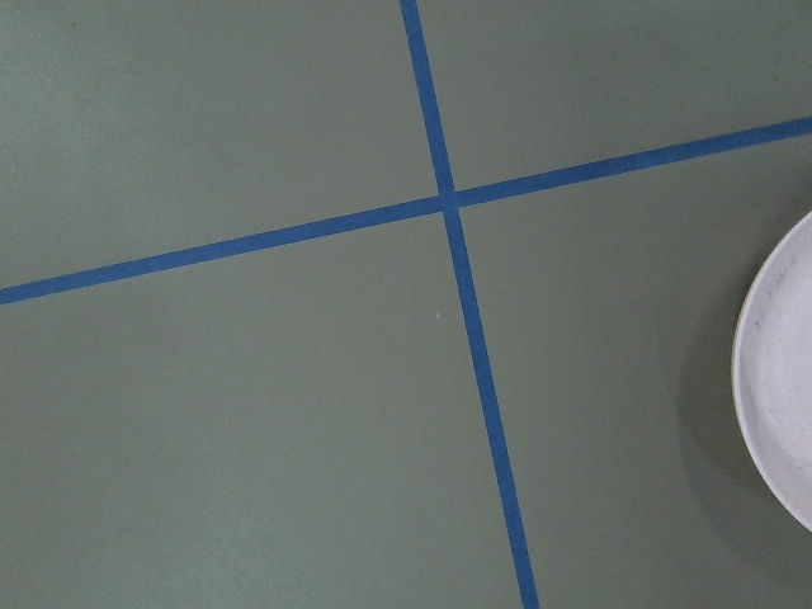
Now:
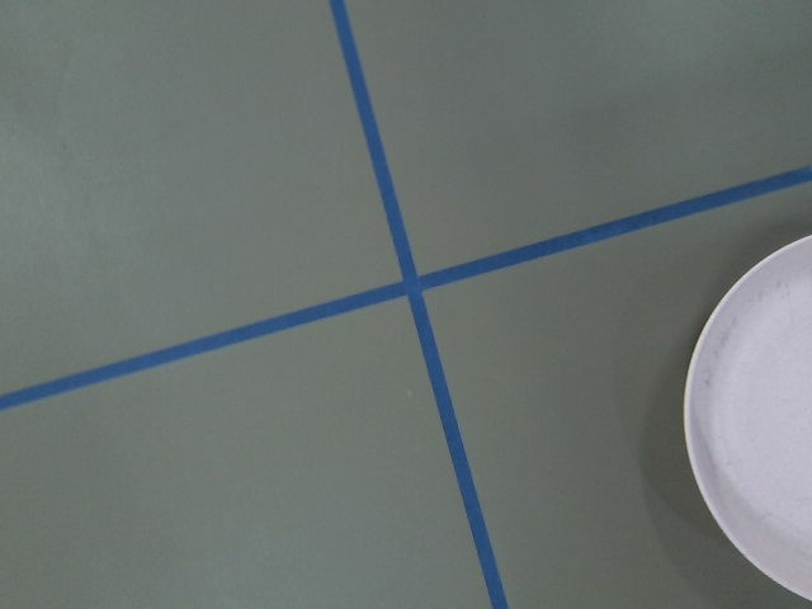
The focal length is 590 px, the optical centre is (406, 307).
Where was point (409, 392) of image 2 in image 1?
[437, 316]
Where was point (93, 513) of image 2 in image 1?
[95, 422]
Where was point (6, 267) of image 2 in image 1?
[7, 154]
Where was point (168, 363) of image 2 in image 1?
[180, 269]
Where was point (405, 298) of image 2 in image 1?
[440, 215]
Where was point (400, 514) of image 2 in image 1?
[420, 442]
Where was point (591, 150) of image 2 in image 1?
[656, 64]
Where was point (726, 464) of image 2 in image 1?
[768, 411]
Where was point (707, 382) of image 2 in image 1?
[757, 323]
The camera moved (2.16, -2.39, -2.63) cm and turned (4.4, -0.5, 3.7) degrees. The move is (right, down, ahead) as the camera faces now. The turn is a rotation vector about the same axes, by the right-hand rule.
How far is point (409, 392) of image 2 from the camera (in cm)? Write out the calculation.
Match in image 1: (437, 316)
Lens distortion: small
With the camera's turn undone = (437, 316) rotated by (-4.4, 0.5, -3.7) degrees = (444, 359)
Shift in x = 444 − 409 = 35 px
Pixels from centre = 444 − 406 = 38 px
Depth = (focal length × move right − pixels from centre × move ahead) ÷ shift = (590 × 2.16 − 38 × (-2.63)) ÷ 35 = (1274.4 − (-99.94)) ÷ 35 = 1374.34 ÷ 35 = 39.3 cm
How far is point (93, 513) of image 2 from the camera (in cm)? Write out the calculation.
Match in image 1: (95, 422)
Lens distortion: small
With the camera's turn undone = (95, 422) rotated by (-4.4, 0.5, -3.7) degrees = (105, 489)
Shift in y = 489 − 513 = -24 px
Pixels from centre = 489 − 307 = 182 px
Depth = (focal length × move down − pixels from centre × move ahead) ÷ shift = (590 × (-2.39) − 182 × (-2.63)) ÷ (-24) = (-1410.1 − (-478.66)) ÷ (-24) = -931.44 ÷ (-24) = 38.8 cm
